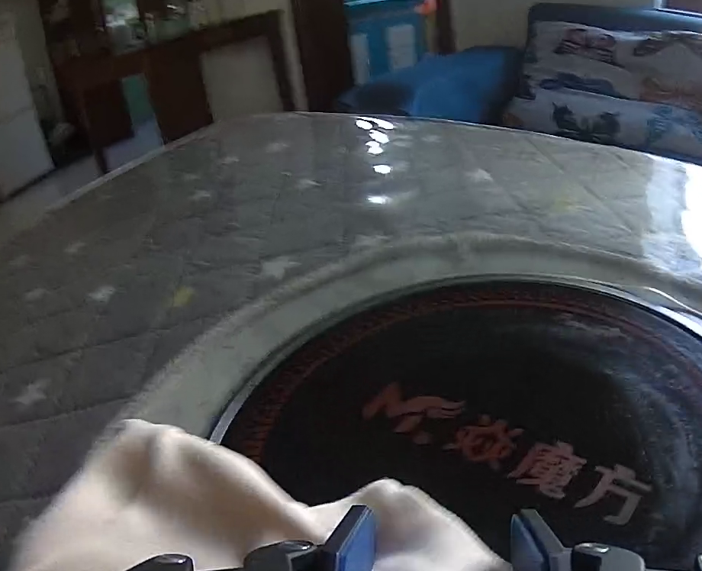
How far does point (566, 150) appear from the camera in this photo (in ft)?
1.455

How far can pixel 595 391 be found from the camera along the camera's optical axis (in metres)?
0.208

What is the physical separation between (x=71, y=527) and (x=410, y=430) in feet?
0.423

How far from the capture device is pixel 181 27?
2.745 m

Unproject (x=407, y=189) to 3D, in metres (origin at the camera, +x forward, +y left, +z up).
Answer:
(0.409, -0.040, 0.070)

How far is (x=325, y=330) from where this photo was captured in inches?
10.96

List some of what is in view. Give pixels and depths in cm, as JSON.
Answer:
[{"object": "garment", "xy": [411, 544], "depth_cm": 14.1}]

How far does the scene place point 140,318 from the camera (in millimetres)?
323

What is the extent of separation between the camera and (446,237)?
1.099ft

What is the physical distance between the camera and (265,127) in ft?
2.182

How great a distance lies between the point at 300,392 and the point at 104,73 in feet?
9.736

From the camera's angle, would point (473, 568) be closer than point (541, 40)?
Yes

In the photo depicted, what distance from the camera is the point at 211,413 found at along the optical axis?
24.0 centimetres

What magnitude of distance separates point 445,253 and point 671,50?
1489mm

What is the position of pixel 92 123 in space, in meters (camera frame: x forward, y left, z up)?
(2.993, 1.517, 0.985)

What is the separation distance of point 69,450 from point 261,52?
2797mm

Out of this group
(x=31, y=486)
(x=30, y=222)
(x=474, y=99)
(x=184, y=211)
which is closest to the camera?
(x=31, y=486)

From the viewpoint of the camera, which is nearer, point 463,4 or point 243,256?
point 243,256
